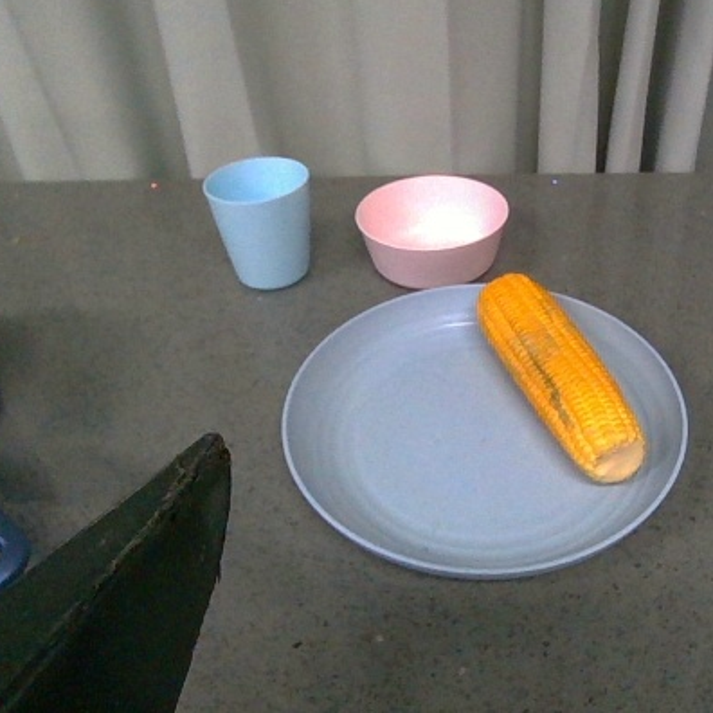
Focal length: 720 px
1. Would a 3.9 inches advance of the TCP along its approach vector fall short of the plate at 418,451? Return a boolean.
True
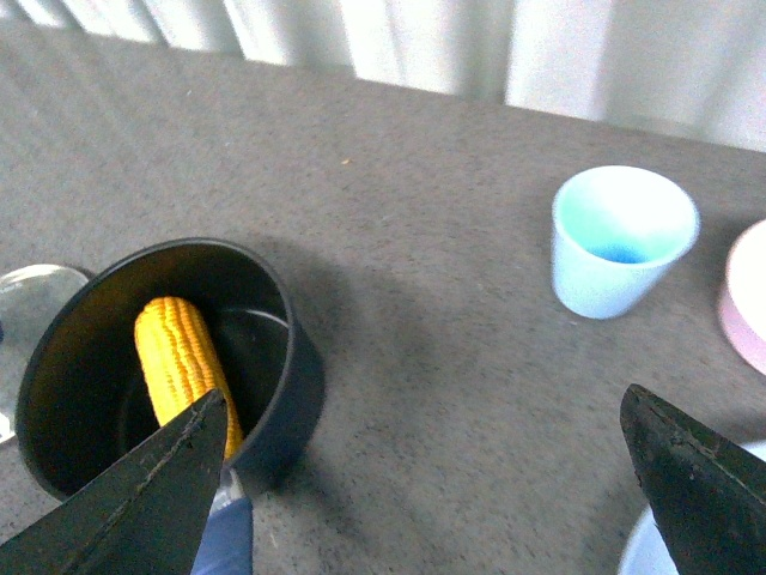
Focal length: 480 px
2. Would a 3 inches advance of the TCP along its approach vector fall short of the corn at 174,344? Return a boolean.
True
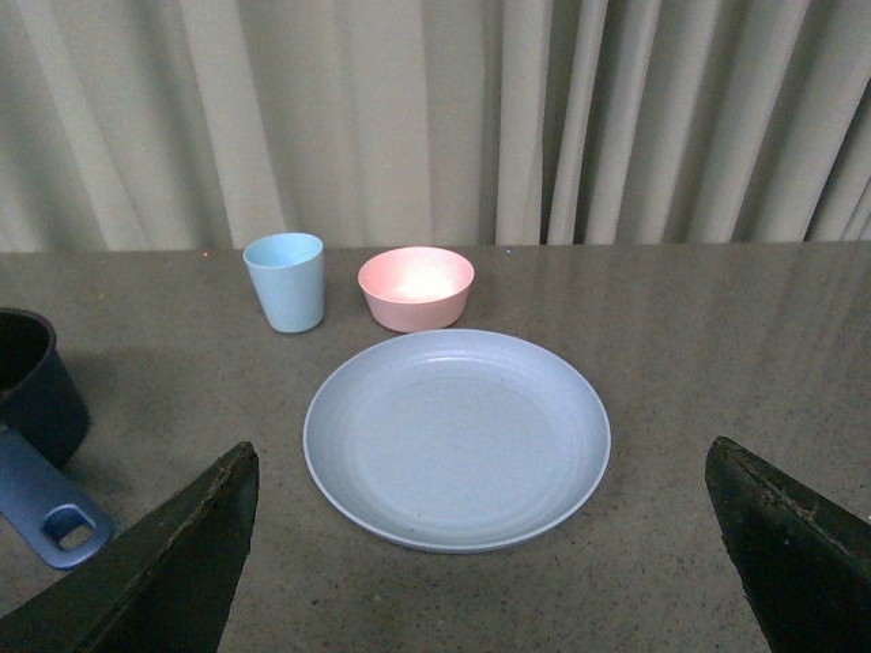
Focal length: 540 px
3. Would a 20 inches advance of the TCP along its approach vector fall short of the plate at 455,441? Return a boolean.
False
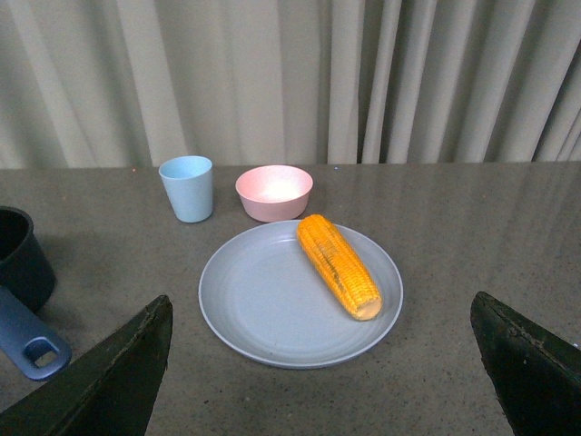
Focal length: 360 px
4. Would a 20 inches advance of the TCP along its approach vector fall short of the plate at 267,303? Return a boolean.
False
